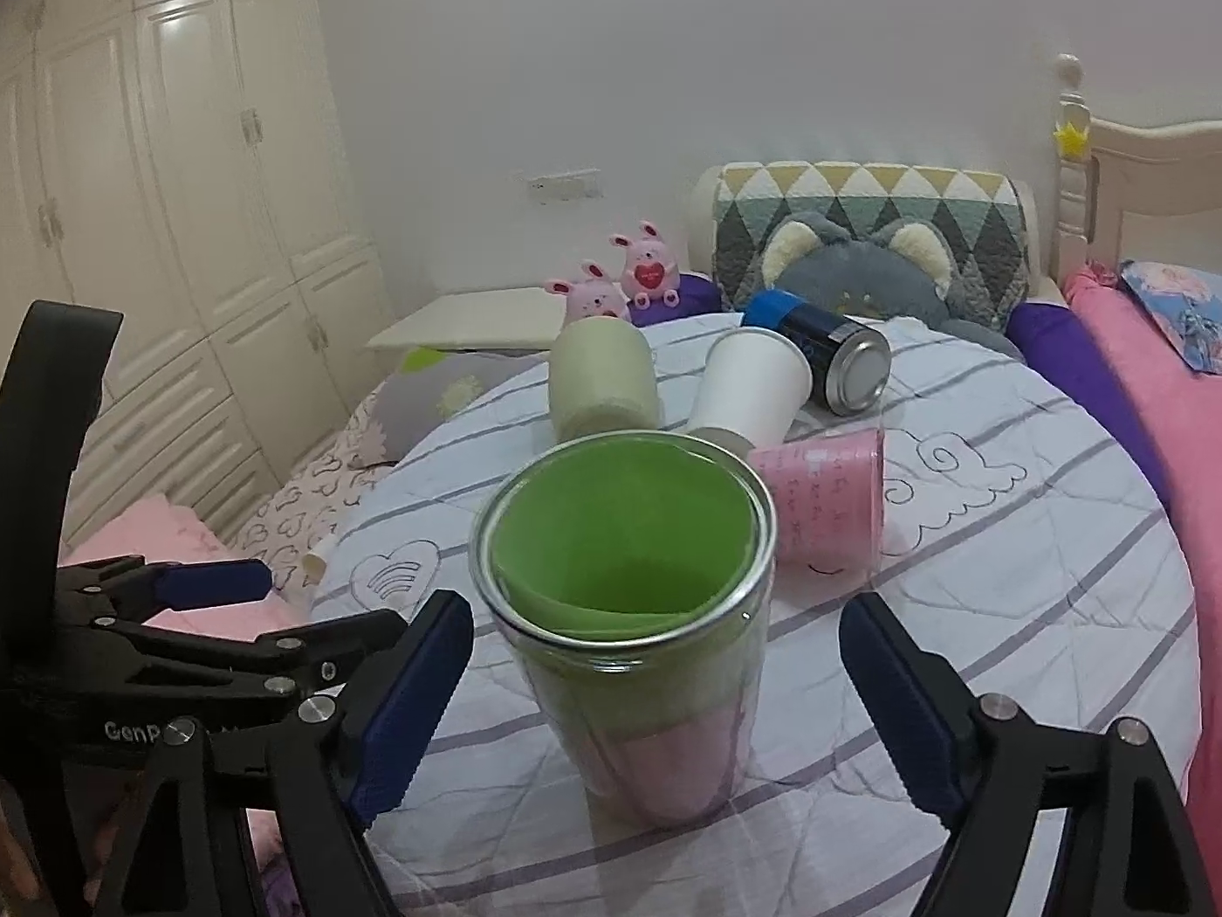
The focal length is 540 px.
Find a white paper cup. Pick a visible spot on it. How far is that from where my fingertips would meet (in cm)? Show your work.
Where the fingertips would meet: at (657, 606), depth ≈ 12.9 cm
White paper cup: at (758, 382), depth ≈ 30.2 cm
Ahead = object depth − fingertip depth = 30.2 − 12.9 = 17.3 cm
Right of the fingertips ≈ 5.9 cm
Down from the fingertips ≈ -8.0 cm
Distance = √(ahead² + right² + down²) = √(17.3² + 5.9² + (-8.0)²) = 20.0 cm
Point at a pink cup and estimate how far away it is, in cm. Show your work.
Pixel: (826, 484)
Edge pixels: (813, 438), (834, 570)
Size in the image = √((834 − 813)² + (570 − 438)²) = 134 px
Real size ≈ 6.2 cm
Distance from the camera = focal length × real size / size in the image = 540 × 6.2 / 134 = 25.0 cm
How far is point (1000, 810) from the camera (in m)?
0.049
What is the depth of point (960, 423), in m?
0.325
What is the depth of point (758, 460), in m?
0.250
